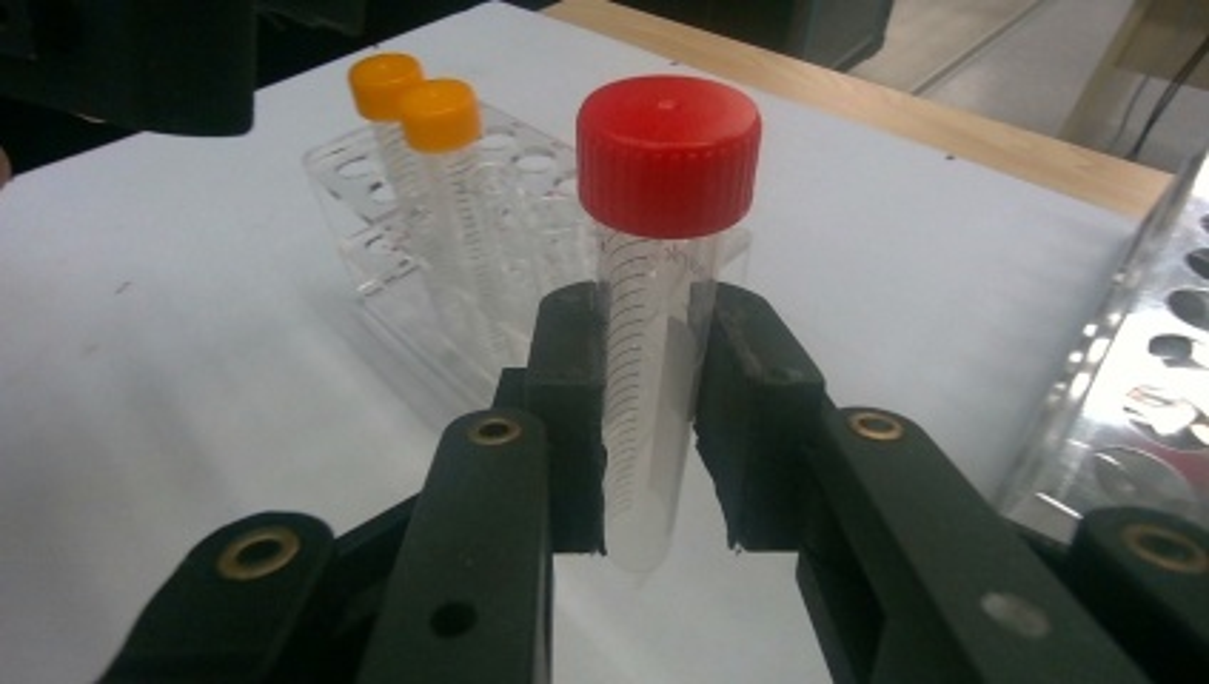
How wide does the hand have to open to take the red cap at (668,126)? 1.9 cm.
